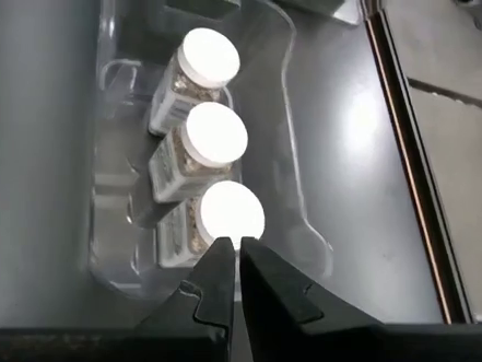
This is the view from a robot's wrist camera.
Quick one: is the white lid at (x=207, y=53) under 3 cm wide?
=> no
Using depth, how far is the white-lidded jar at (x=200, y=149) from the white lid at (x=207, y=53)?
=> 8.2 cm
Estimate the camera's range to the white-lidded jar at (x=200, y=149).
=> 23.9 cm
